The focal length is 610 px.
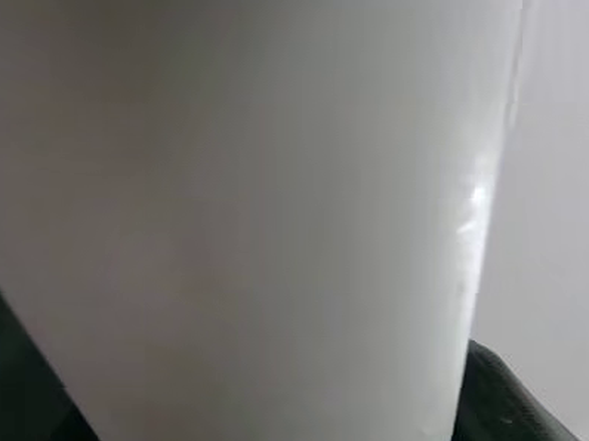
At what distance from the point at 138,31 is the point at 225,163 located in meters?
0.01

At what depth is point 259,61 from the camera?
0.161 feet

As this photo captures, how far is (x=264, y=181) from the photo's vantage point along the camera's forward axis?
0.174 ft

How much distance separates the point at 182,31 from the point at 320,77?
0.01 meters

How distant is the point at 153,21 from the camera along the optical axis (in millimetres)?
47

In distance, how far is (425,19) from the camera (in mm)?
57

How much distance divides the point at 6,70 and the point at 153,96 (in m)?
0.01

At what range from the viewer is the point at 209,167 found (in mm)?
51

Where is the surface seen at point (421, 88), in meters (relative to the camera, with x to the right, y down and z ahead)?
(0.012, -0.012, 0.058)

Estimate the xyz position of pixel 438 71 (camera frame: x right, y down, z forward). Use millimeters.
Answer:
(14, -14, 59)

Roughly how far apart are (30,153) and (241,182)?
18 mm

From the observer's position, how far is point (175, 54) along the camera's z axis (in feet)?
0.16

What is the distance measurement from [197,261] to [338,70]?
0.068 feet

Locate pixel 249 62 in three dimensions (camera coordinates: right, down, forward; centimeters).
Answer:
(-0.4, -1.2, 4.9)

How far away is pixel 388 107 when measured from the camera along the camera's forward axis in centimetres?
5.7

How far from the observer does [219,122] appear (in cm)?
5.0

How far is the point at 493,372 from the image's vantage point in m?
0.07

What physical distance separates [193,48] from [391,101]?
0.76 inches
